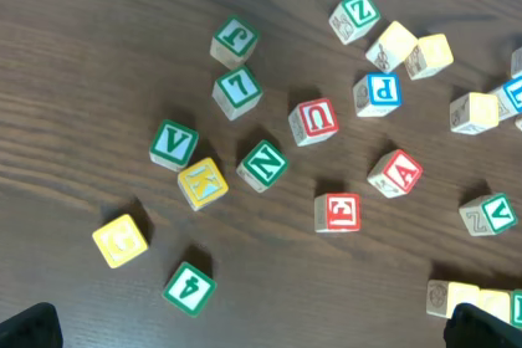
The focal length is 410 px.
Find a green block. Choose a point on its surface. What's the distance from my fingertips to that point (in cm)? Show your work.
Where the fingertips would meet: pixel (246, 327), depth: about 9.5 cm
Green block: pixel (190, 287), depth: about 30.1 cm
Ahead = object depth - fingertip depth = 30.1 - 9.5 = 20.6 cm
Right of the fingertips: about -4.3 cm
Down from the fingertips: about 4.3 cm
Straight-line distance = sqrt(ahead^2 + right^2 + down^2) = sqrt(20.6^2 + (-4.3)^2 + 4.3^2) = 21.5 cm
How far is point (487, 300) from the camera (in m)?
0.343
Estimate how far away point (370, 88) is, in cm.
35.7
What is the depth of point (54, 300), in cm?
31.0
